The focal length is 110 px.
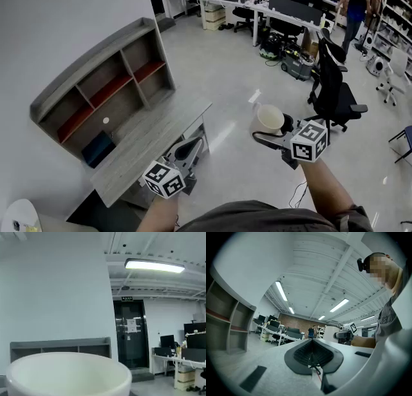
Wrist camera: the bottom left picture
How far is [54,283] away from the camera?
1113 millimetres

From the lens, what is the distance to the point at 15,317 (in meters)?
0.951

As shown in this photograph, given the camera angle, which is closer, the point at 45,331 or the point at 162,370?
the point at 45,331

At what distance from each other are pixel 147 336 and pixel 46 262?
12.714 feet

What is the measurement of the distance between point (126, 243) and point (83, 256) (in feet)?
3.843

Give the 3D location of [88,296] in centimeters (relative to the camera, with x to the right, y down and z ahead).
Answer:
(-14.2, -17.5, 112.7)

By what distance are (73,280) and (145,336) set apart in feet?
11.901

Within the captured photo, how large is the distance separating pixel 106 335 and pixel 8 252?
5.556ft

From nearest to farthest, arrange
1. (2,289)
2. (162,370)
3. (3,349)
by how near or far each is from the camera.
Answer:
(3,349) → (2,289) → (162,370)

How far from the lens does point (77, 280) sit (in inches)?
45.65

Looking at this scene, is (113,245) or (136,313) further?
(136,313)

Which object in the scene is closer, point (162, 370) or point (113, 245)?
point (113, 245)

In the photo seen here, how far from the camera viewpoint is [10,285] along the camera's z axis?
1.035m

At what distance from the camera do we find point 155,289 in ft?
13.500

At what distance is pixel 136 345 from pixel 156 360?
2.919 ft

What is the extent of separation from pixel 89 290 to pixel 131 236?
4.753 ft

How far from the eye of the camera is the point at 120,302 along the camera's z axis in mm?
4296

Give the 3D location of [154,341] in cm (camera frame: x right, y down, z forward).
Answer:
(188.0, 93.7, 404.2)

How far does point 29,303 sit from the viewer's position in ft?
3.326

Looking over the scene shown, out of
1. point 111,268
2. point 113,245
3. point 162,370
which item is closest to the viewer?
point 113,245

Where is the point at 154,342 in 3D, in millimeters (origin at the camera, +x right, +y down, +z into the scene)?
(1881, 963, 4036)

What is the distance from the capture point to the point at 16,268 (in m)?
1.104

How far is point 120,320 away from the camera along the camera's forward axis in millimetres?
4117
